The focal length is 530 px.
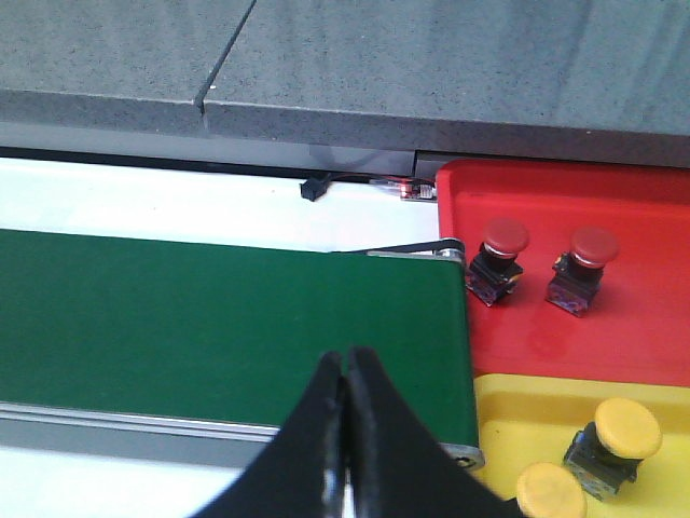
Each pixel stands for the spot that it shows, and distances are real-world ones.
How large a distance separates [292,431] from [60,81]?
1.919 ft

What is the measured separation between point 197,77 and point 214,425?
0.38 m

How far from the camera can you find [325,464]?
7.2 centimetres

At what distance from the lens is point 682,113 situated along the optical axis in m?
0.53

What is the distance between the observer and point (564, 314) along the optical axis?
0.47 m

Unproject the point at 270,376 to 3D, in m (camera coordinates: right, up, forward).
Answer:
(-0.048, -0.086, 0.354)

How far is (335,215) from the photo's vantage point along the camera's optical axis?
561 mm

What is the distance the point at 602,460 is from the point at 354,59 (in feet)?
1.49

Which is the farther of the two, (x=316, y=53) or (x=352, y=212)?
(x=316, y=53)

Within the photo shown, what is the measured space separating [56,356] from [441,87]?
42.8 cm

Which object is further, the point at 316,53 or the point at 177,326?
the point at 316,53

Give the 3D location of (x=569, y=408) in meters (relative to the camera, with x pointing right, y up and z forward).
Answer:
(0.168, -0.119, 0.395)

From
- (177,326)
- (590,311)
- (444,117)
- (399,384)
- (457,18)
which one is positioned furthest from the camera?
(457,18)

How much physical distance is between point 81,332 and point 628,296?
1.504 ft

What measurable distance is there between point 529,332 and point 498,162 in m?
0.19

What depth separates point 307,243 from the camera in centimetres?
53.2

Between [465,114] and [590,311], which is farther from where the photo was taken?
[465,114]

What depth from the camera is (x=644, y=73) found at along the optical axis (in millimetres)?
580

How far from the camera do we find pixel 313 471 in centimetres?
7.0

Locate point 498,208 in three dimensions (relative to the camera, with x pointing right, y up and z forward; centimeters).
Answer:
(16.7, 4.0, 56.6)

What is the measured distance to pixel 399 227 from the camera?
1.802 ft

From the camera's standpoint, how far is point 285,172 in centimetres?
60.5

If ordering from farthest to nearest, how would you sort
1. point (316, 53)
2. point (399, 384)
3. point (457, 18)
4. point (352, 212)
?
point (457, 18) → point (316, 53) → point (352, 212) → point (399, 384)
